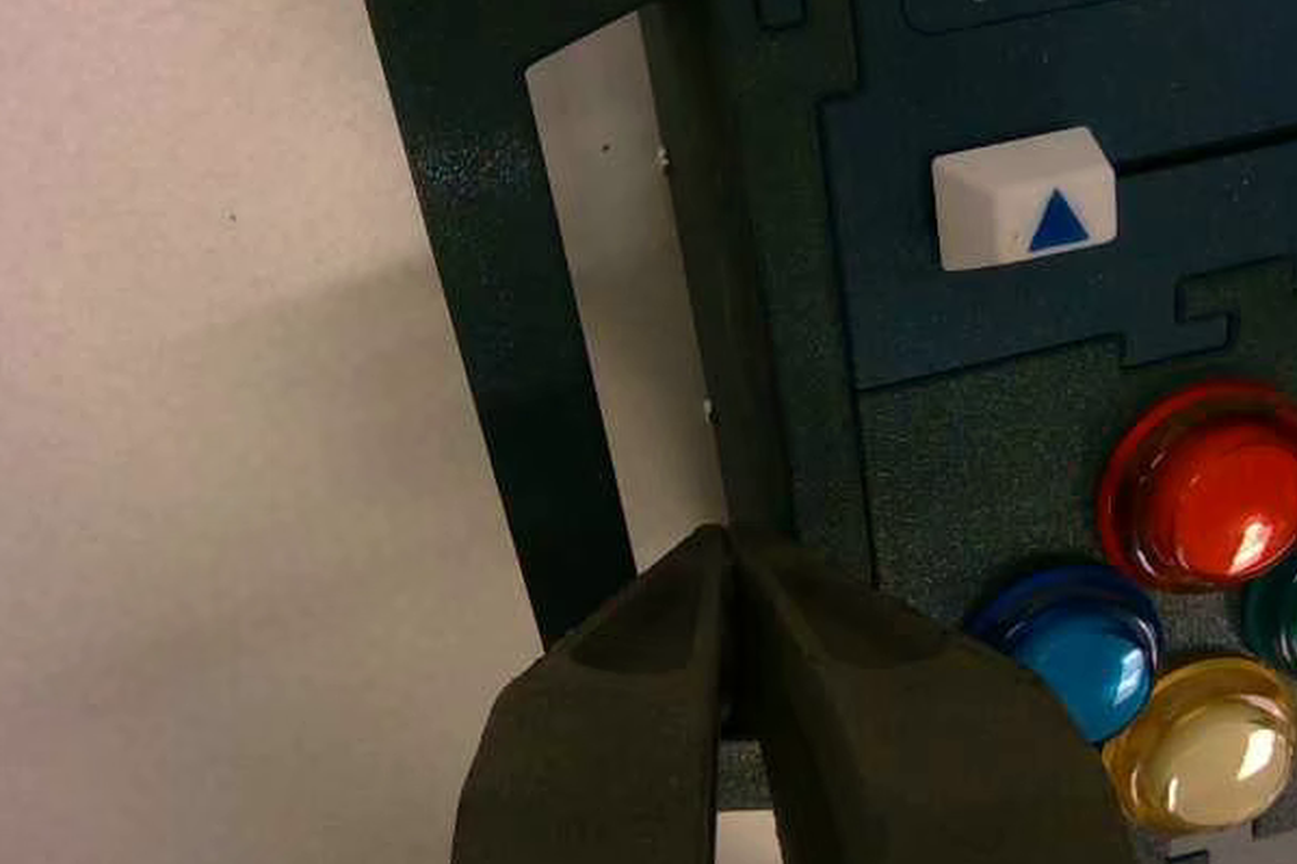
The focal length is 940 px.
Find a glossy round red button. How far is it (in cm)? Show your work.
Position in the image: (1228, 501)
Edge pixels: (1200, 381), (1215, 590)
Size in pixels = sqrt((1215 - 1200)^2 + (590 - 381)^2) = 210 px
Physical size: about 2.9 cm
Distance from the camera = focal length * physical size / size in pixels = 940 * 2.9 / 210 = 13.0 cm
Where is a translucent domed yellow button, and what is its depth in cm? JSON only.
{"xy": [1207, 763], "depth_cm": 14.3}
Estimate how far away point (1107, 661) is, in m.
0.134
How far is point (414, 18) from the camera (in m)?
0.100
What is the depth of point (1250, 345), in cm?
12.6
